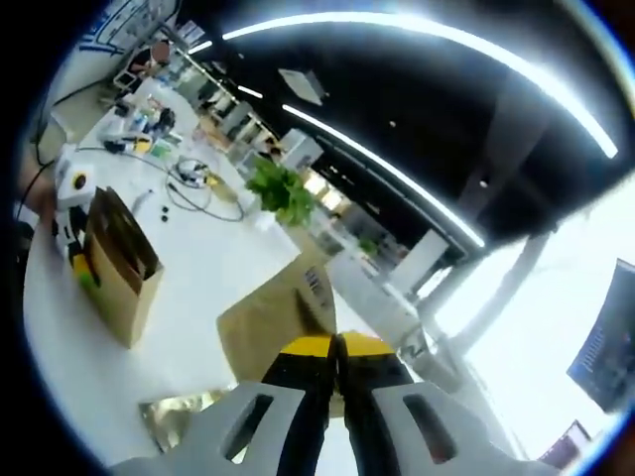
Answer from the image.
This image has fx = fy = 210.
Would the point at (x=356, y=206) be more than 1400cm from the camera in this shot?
No

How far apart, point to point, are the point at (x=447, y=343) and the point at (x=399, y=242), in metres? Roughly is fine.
3.53m

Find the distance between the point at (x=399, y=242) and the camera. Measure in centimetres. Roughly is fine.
546cm

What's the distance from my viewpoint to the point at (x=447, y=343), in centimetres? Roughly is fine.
216cm

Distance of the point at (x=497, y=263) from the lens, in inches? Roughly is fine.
107in

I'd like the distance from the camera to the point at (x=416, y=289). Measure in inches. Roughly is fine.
205in

